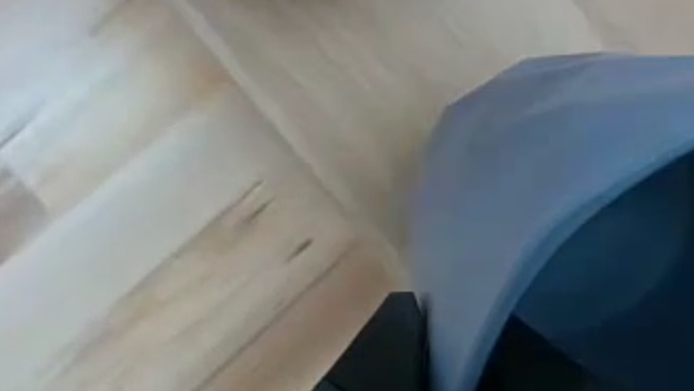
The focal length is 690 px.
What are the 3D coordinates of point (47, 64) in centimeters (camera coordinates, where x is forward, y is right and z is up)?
(30.1, -12.9, 5.7)

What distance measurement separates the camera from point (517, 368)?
0.076m

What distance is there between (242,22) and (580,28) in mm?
95

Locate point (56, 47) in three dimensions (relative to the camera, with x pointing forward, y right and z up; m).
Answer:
(0.302, -0.126, 0.064)

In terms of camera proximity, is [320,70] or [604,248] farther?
[320,70]

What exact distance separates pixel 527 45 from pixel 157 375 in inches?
8.74

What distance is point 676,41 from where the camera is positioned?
0.200 metres

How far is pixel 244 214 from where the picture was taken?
32.1cm

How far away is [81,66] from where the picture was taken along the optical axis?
0.997 ft

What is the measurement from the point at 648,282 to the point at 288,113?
0.318 feet

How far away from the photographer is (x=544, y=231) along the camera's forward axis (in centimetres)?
7.6

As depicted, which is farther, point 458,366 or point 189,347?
point 189,347

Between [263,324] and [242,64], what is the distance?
0.176 metres

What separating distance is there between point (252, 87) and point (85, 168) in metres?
0.159

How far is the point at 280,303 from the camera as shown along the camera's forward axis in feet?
1.066

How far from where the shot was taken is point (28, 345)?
0.991 ft

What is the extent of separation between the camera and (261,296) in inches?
12.71

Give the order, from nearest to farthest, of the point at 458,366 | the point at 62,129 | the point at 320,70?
the point at 458,366 < the point at 320,70 < the point at 62,129

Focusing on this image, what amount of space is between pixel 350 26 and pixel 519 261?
0.117 m

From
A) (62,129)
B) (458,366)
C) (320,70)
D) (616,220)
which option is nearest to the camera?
(458,366)

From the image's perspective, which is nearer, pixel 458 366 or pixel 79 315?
pixel 458 366

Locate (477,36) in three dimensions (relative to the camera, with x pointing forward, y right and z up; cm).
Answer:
(18.7, 3.6, 4.3)

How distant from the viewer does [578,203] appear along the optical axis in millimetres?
75
